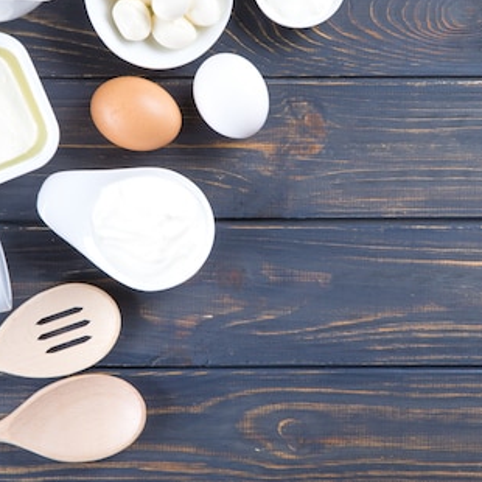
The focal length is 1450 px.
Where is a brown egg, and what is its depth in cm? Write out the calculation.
Pixel: (136, 114)
Opposite edges: (92, 97), (179, 129)
Span in pixels = √((179 - 92)² + (129 - 97)²) = 93 px
Real span ≈ 5.8 cm
Depth = focal length × real span / span in pixels = 1450 × 5.8 / 93 = 90.4 cm
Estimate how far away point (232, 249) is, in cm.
96.1
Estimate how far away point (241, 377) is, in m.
0.966
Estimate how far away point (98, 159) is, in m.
0.954
